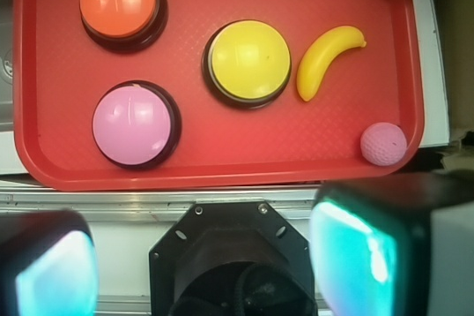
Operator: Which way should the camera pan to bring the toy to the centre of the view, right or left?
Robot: right
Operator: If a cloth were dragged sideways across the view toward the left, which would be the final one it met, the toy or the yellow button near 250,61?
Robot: the yellow button
